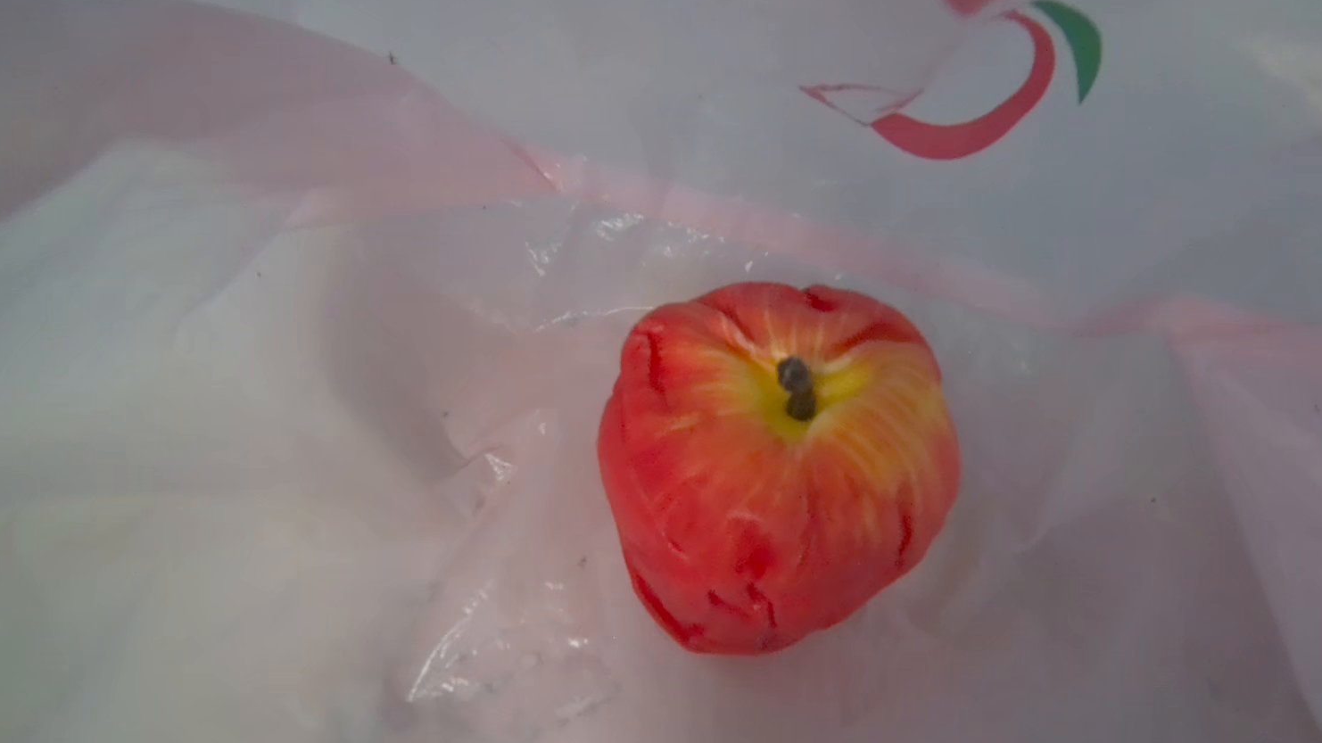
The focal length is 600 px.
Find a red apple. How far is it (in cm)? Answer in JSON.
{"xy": [777, 449], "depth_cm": 11.5}
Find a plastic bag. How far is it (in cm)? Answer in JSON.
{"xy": [260, 672], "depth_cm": 14.5}
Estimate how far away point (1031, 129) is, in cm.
19.7
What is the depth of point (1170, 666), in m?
0.151
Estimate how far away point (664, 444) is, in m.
0.116
